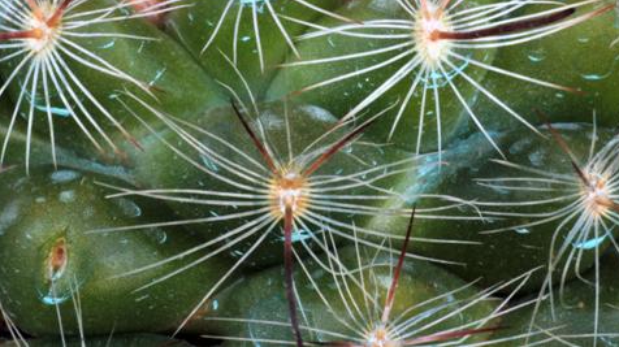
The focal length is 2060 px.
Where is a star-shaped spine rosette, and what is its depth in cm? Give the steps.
Location: (263, 187)
Edges: (112, 192), (419, 164)
Span in the image = √((419 − 112)² + (192 − 164)²) = 308 px
True span ≈ 1.2 cm
Depth = focal length × true span / span in the image = 2060 × 1.2 / 308 = 8.0 cm
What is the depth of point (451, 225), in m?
0.080
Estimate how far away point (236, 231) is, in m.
0.078
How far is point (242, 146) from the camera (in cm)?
7.8
